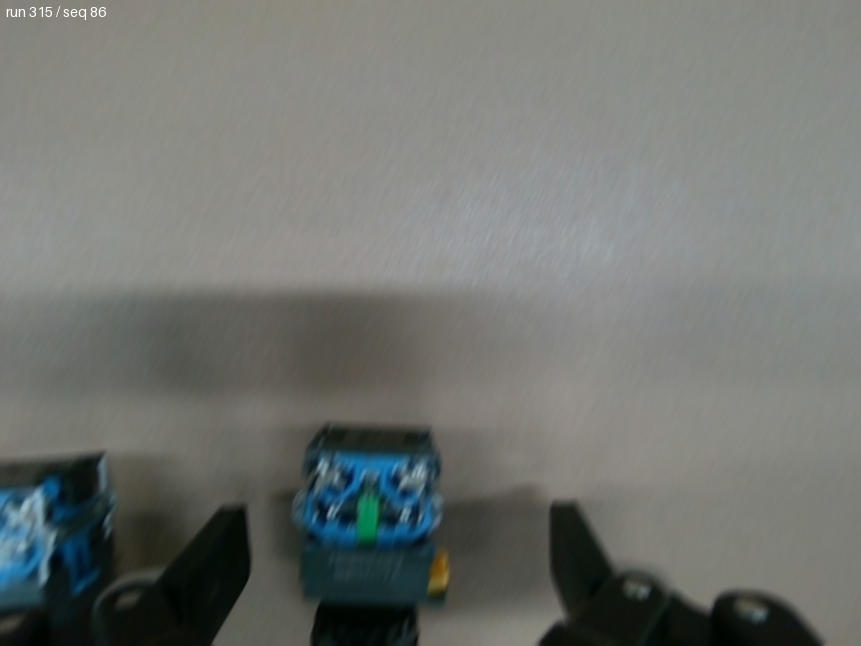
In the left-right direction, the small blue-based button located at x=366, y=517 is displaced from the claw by 0.7 centimetres left.
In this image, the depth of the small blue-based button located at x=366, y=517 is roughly 13.6 centimetres.
